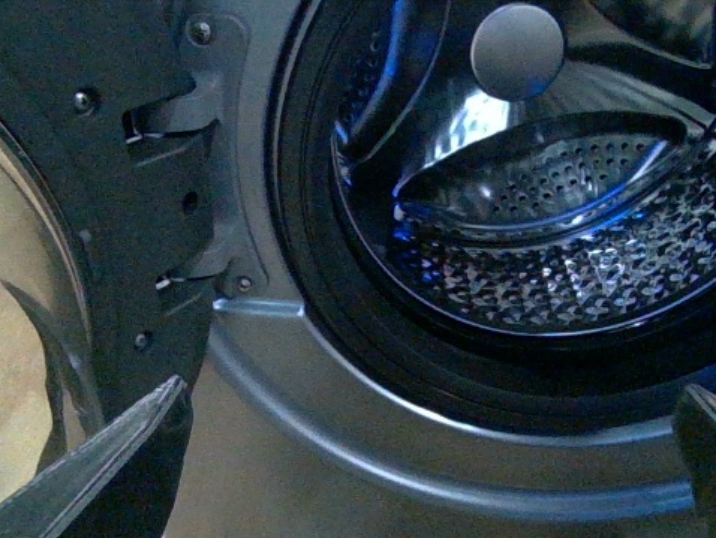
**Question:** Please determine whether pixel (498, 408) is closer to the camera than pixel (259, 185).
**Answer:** no

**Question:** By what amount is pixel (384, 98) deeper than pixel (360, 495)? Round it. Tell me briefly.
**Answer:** About 0.29m.

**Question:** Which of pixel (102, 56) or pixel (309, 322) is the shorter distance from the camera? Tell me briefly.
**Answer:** That would be pixel (102, 56).

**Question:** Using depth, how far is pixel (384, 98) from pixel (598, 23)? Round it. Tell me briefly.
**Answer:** Roughly 0.26m in a straight line.

